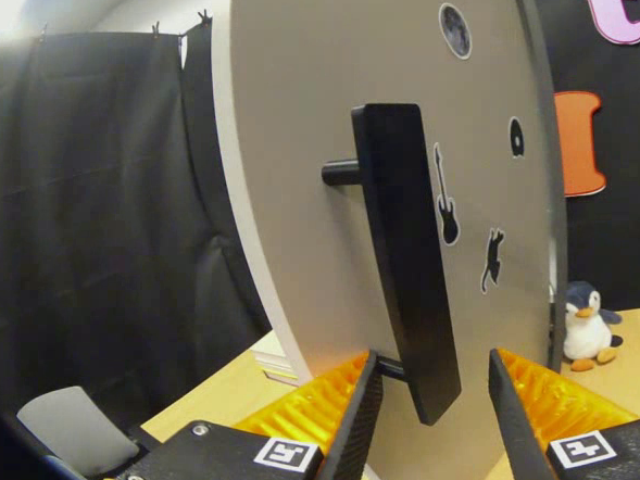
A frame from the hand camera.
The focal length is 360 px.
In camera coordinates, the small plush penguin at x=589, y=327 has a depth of 527 mm.
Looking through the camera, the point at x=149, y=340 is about 1202 mm away.
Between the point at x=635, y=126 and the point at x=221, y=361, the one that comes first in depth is the point at x=635, y=126.
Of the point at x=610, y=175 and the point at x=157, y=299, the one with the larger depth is the point at x=157, y=299.
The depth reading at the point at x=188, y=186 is 1274 mm.
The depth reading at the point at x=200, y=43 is 1140 mm.
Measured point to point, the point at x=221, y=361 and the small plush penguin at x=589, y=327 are 1246 mm apart.
